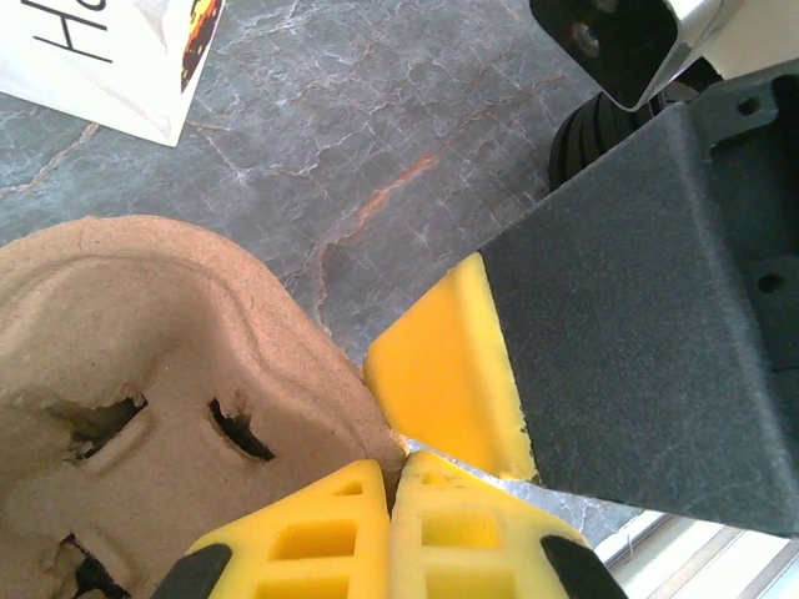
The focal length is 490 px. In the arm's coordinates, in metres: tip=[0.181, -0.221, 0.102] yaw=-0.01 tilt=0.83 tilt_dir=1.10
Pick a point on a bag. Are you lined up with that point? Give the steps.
Bag: pixel (115, 63)
Going straight down, the gripper lands at: (291, 462)
Offset right in the picture ~ -0.066 m
Offset up in the picture ~ 0.113 m
Picture right, in the arm's axes = (cos(yaw), sin(yaw)) = (cos(-0.01), sin(-0.01)) = (1.000, -0.010)
Picture up, in the arm's axes = (-sin(yaw), cos(yaw)) = (0.010, 1.000)
Move = offset right * picture right + offset up * picture up = -0.066 * (1.000, -0.010) + 0.113 * (0.010, 1.000) = (-0.065, 0.114) m
New position = tip + move = (0.181, -0.221) + (-0.065, 0.114) = (0.116, -0.107) m
Distance to move = sqrt((-0.065)**2 + 0.114**2) = 0.131 m
Lined up (within 0.02 m)? 0.131 >= 0.02, so no
